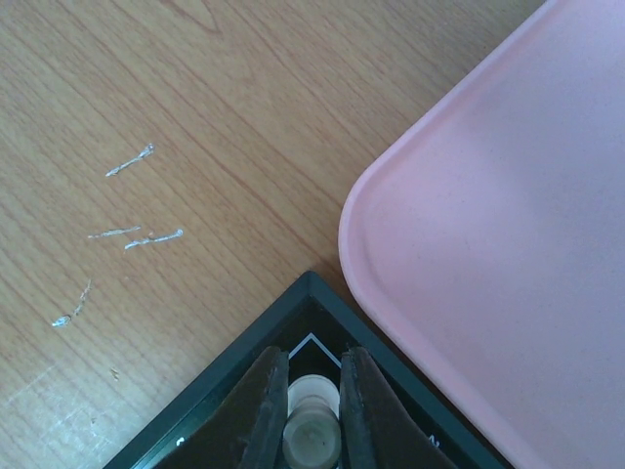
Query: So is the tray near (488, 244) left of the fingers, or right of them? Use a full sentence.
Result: The tray near (488, 244) lies to the gripper's right.
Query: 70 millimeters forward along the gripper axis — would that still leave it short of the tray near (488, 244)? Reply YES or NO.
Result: NO
